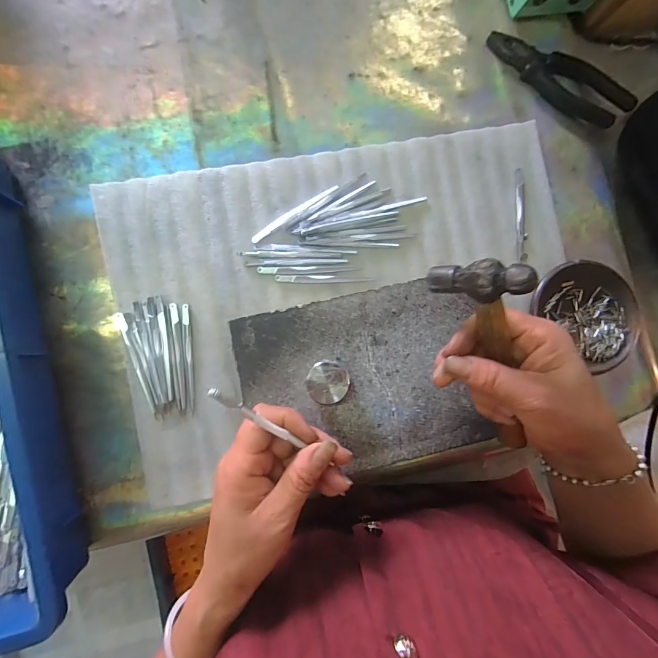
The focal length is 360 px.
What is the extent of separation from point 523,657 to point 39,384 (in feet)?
1.27

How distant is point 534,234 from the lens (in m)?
0.38

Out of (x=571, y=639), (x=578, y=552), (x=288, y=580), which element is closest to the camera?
(x=571, y=639)

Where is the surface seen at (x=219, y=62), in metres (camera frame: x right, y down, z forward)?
(-0.115, -0.279, 0.377)

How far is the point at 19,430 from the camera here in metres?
0.28

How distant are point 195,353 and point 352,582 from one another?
237 millimetres

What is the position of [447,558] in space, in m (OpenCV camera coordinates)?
(0.080, 0.155, 0.242)

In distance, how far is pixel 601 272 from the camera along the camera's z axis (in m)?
0.38

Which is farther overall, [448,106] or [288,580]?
[448,106]

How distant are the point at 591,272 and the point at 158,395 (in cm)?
45.9

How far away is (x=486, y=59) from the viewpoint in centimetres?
39.7

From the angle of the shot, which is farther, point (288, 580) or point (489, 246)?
point (489, 246)

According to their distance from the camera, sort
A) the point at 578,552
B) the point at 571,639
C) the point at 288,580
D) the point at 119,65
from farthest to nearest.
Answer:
the point at 119,65 > the point at 578,552 > the point at 288,580 > the point at 571,639

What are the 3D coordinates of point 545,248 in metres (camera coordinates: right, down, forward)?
(0.229, -0.086, 0.381)

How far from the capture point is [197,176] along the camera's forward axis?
0.37m

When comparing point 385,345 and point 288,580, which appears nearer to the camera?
point 288,580

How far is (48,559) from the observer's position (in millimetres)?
272

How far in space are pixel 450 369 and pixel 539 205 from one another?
25.3 centimetres

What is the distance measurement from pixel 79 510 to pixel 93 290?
0.21 metres

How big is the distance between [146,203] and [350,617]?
1.271ft

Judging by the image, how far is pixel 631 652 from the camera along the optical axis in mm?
182

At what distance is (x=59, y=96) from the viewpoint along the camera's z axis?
0.37 meters

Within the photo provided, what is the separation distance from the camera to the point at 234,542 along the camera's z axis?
0.22 meters
